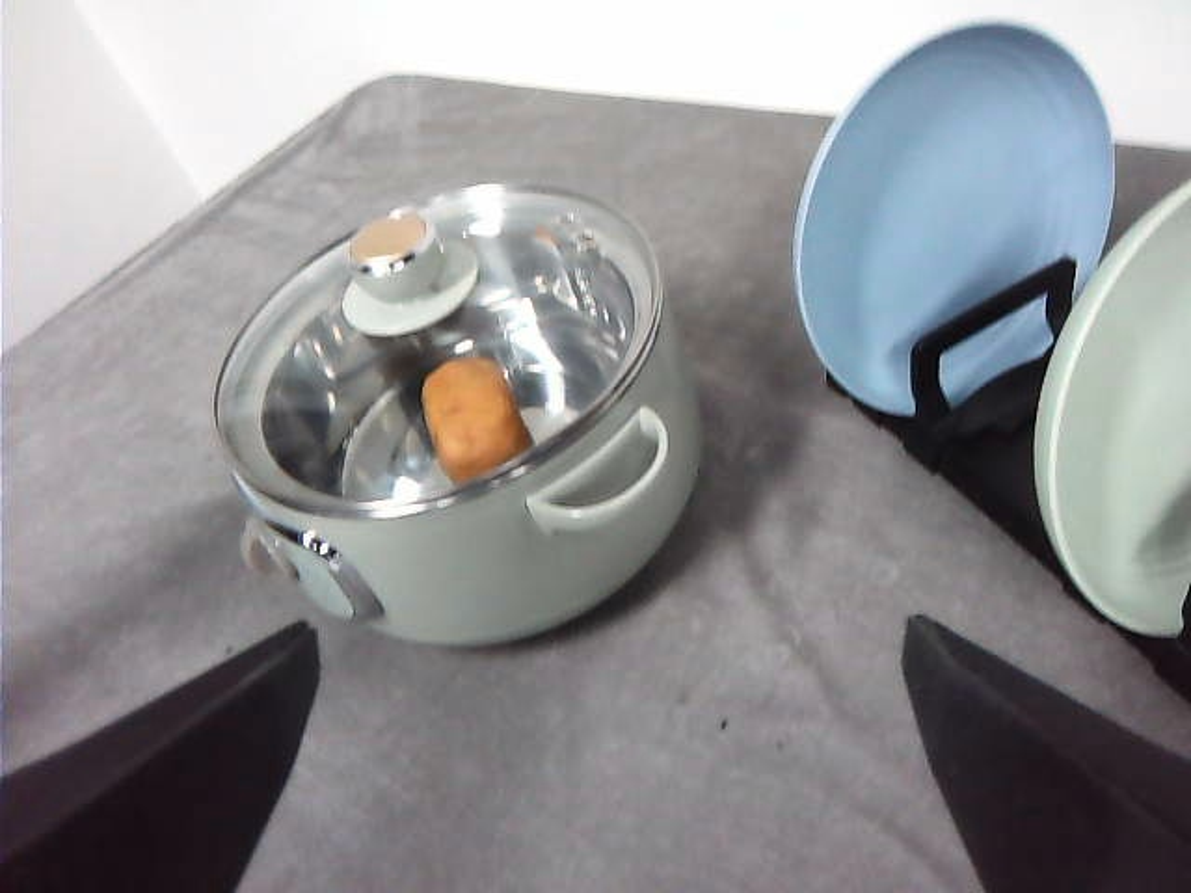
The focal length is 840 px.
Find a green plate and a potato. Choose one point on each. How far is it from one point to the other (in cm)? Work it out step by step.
Green plate: pixel (1126, 447), depth ≈ 36.6 cm
Potato: pixel (469, 419), depth ≈ 45.0 cm
Difference in the image plane ≈ 29.9 cm
Depth difference = 45.0 - 36.6 = 8.4 cm
Straight-line distance = sqrt(difference in the image plane^2 + depth difference^2) = sqrt(29.9^2 + 8.4^2) = 31.1 cm
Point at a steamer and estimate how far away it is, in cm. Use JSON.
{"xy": [466, 503], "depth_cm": 35.9}
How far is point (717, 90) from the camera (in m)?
0.797
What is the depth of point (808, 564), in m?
0.455
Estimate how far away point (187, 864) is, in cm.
8.2
